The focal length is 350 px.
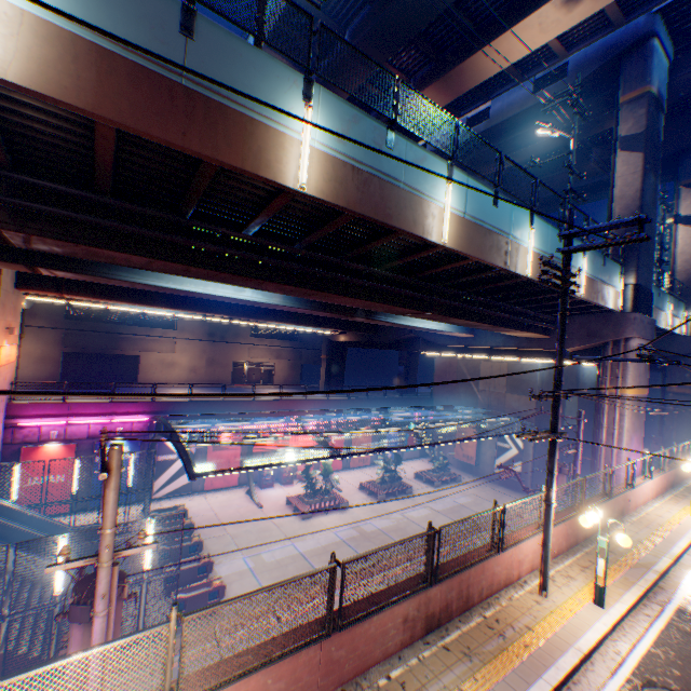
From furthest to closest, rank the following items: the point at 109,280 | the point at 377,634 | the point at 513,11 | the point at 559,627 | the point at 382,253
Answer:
the point at 513,11 > the point at 109,280 > the point at 382,253 > the point at 559,627 > the point at 377,634

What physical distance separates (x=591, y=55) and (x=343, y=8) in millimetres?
15294

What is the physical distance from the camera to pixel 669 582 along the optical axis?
33.5 feet

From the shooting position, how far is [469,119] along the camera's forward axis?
28.5 m

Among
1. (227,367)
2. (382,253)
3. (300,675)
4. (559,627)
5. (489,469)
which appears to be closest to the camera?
(300,675)

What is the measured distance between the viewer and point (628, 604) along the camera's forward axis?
879 cm

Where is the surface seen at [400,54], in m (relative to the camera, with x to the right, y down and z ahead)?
(3.42, -18.26, 21.69)

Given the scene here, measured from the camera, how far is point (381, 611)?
6484mm

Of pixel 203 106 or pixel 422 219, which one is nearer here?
pixel 203 106

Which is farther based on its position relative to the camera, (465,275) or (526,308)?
(526,308)

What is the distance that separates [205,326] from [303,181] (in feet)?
139

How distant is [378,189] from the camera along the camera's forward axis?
9109mm

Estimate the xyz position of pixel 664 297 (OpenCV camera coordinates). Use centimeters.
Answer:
(2270, -342, 2458)

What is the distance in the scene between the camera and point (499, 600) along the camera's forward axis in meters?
8.49

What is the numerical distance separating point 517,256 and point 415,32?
14563mm

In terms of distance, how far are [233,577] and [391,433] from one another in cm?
2321

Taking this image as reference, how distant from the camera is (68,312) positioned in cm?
3869

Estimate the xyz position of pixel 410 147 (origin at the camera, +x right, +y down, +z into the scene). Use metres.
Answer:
(1.83, -5.56, 9.69)

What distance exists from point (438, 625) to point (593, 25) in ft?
94.2

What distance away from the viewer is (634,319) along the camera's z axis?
18.8 meters

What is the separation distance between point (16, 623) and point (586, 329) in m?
28.2

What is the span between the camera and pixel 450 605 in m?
7.69
